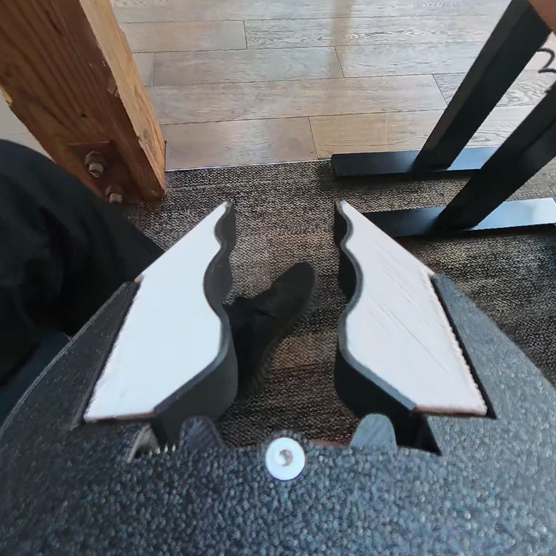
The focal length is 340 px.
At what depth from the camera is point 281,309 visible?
659 mm

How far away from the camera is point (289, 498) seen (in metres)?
0.05

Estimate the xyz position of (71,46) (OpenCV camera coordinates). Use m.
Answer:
(-0.306, -0.349, 0.480)

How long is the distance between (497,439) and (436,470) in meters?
0.02

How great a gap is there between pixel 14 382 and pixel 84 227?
144 millimetres

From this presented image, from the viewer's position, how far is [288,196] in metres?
0.86

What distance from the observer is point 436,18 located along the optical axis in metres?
1.17

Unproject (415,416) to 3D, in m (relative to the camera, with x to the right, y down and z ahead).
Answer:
(0.025, 0.025, 0.065)

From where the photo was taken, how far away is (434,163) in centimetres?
86.3

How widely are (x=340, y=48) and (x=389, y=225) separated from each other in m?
0.72

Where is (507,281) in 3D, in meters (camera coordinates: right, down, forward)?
(0.552, 0.002, 0.804)

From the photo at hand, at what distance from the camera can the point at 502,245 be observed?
32.97 inches

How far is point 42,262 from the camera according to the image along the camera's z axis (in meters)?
0.31

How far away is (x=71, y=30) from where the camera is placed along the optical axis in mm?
462

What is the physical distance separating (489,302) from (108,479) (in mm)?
896

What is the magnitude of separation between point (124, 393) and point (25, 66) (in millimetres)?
659

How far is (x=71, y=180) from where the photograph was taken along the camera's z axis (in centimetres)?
34.1
